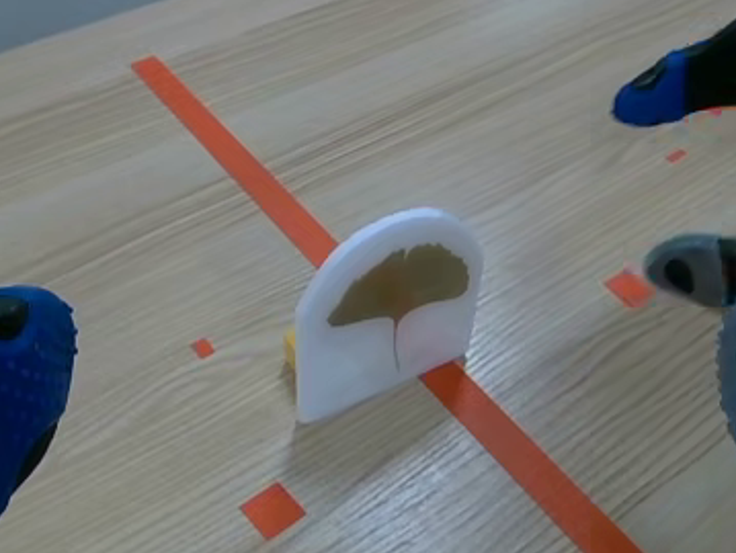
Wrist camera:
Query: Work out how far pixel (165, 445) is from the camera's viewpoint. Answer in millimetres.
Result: The depth is 342 mm.
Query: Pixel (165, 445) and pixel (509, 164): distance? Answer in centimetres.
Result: Close to 25.8 cm.
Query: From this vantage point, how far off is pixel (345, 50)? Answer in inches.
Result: Roughly 21.7 in from the viewpoint.
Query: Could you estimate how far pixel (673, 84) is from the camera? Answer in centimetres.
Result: Roughly 35.1 cm from the viewpoint.
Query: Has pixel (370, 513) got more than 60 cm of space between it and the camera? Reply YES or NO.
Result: NO
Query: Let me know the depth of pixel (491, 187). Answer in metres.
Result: 0.463 m.
